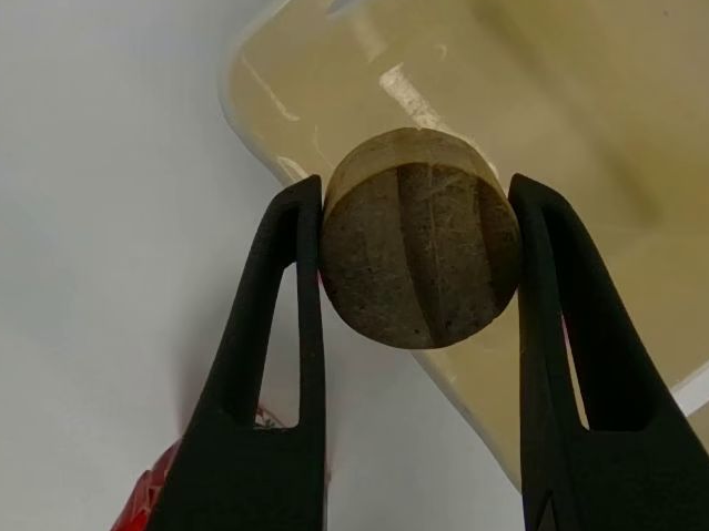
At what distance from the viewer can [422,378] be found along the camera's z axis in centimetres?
26.2

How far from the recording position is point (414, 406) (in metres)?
0.26

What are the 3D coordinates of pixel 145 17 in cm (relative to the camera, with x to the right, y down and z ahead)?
(-7.5, -8.9, 25.3)

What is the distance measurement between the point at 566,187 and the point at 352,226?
0.547ft

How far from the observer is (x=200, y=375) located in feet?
0.86

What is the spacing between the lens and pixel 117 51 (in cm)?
25.4

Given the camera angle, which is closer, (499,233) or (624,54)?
(499,233)

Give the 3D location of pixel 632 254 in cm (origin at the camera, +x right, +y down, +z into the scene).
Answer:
(10.0, -0.4, 25.9)

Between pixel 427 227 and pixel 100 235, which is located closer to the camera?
pixel 427 227

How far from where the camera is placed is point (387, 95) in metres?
0.25

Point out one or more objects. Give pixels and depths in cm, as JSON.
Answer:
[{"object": "white box", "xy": [630, 110], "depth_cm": 25.3}]

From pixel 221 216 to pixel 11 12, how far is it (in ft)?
0.35

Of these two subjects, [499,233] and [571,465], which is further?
[499,233]

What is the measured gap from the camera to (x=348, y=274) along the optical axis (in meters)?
0.11

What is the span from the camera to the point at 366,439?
0.26m

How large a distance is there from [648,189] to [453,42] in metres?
0.09

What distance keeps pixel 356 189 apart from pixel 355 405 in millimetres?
165

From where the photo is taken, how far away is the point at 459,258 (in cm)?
11.1
